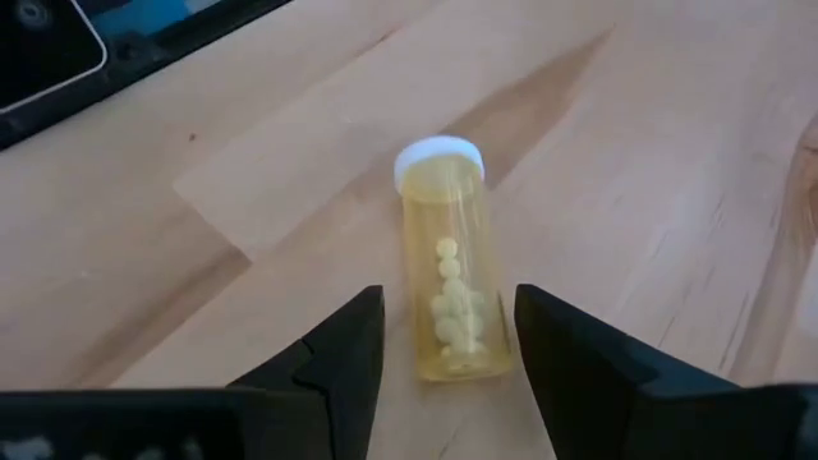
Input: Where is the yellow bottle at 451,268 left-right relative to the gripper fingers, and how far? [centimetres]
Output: 0.1 cm left
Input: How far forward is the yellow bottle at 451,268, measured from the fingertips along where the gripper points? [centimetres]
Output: 0.9 cm
